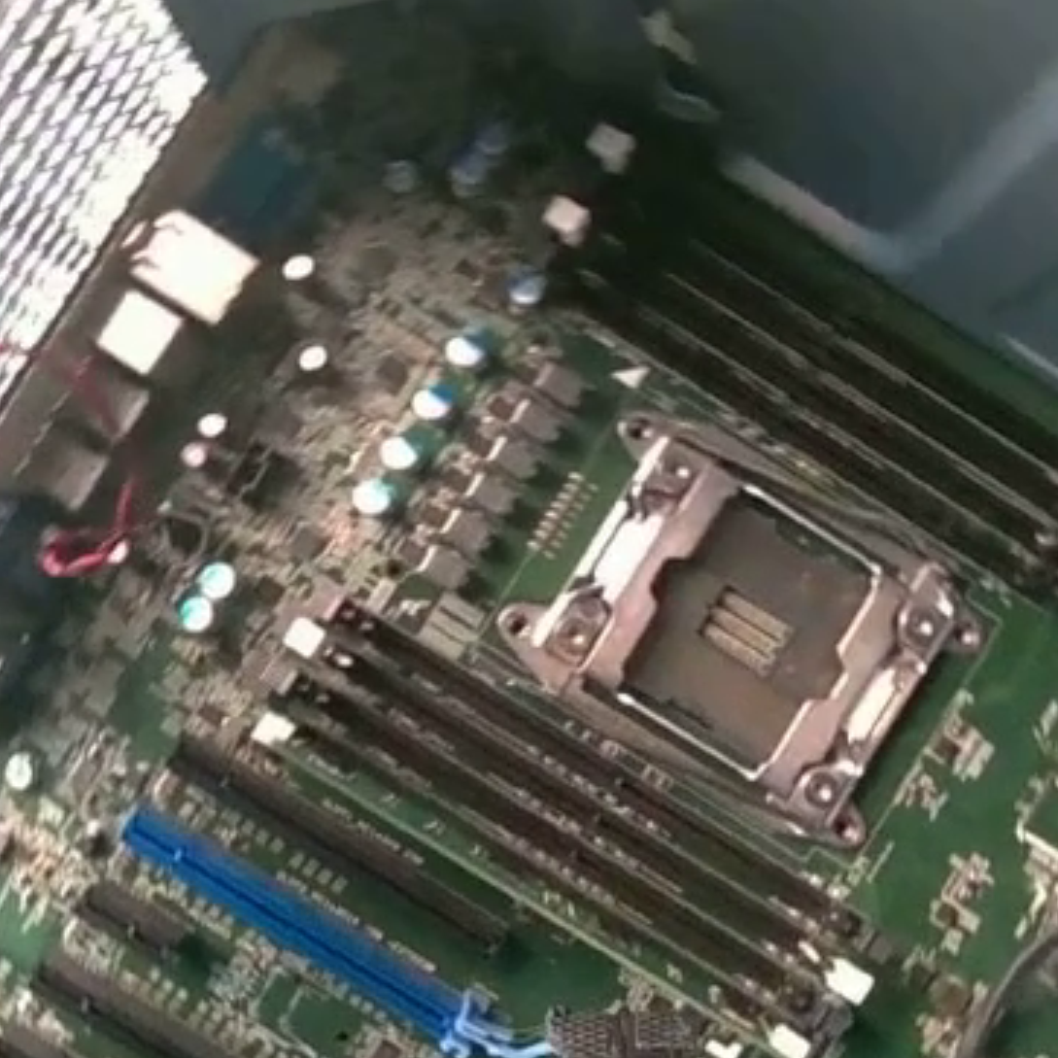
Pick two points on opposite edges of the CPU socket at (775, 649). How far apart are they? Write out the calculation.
True span ≈ 8.6 cm
Opposite edges: (582, 553), (901, 712)
Span in the image = √((901 - 582)² + (712 - 553)²) = 356 px
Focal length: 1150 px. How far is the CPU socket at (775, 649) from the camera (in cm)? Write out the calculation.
Distance = focal length · true span / span in the image = 1150 · 8.6 / 356 = 27.8 cm
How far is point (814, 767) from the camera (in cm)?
27.8
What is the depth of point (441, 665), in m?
0.275
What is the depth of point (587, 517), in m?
0.283
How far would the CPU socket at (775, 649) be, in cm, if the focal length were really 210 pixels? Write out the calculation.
Distance = focal length · true span / span in the image = 210 · 8.6 / 356 = 5.1 cm
